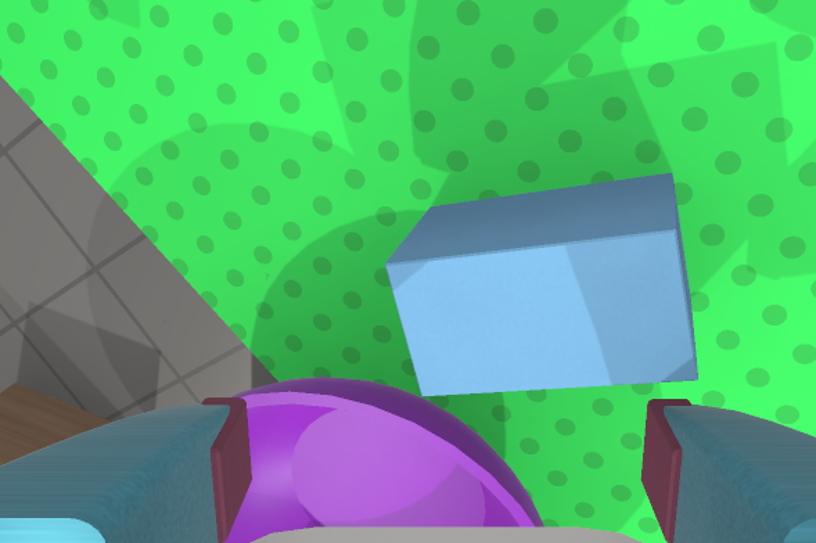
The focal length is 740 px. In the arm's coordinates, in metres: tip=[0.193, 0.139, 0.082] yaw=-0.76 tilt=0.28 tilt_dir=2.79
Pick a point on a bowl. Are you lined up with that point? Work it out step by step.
Bowl: at (369, 463)
Spot straight below the gripper: (495, 322)
Gap right in the picture ≈ -0.032 m
Gap up in the picture ≈ -0.047 m
Picture right, in the arm's axes = (cos(yaw), sin(yaw)) = (cos(-0.76), sin(-0.76)) = (0.725, -0.689)
Picture up, in the arm's axes = (-sin(yaw), cos(yaw)) = (0.689, 0.725)
Move = gap right · picture right + gap up · picture up = -0.032 · (0.725, -0.689) + (-0.047) · (0.689, 0.725) = (-0.056, -0.012) m
New position = tip + move = (0.193, 0.139) + (-0.056, -0.012) = (0.137, 0.127) m
Length of the move = √((-0.056)² + (-0.012)²) = 0.057 m
Lined up (within 0.02 m)? 0.057 ≥ 0.02, so no
